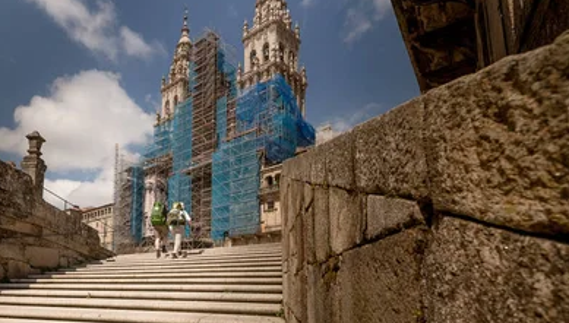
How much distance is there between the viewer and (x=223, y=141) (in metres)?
38.5

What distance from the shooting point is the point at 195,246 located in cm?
3030

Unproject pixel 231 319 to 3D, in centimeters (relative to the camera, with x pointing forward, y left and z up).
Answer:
(407, 56, -164)

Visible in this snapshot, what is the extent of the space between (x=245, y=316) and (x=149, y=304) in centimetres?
137

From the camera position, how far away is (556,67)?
65cm

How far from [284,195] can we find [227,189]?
103 ft

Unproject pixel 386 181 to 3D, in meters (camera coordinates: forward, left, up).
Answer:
(1.23, -0.30, -0.06)

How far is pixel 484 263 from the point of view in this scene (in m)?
0.78

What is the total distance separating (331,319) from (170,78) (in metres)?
57.2

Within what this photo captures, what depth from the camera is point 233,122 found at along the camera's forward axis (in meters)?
42.0

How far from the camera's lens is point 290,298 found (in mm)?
3333

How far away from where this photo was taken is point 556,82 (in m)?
0.65

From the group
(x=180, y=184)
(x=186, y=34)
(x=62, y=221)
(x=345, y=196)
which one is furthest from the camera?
(x=186, y=34)

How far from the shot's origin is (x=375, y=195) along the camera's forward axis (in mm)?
1329

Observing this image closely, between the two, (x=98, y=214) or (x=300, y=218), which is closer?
(x=300, y=218)

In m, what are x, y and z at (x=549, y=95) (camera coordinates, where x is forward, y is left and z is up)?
(0.66, -0.41, 0.10)

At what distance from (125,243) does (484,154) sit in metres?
41.1

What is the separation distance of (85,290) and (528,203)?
6.49 metres

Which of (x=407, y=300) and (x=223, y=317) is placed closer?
(x=407, y=300)

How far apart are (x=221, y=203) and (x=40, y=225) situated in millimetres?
26823

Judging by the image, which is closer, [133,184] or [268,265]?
[268,265]

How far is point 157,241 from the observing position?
9834mm

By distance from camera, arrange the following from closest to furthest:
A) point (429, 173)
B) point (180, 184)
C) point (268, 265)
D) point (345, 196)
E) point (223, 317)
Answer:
point (429, 173)
point (345, 196)
point (223, 317)
point (268, 265)
point (180, 184)
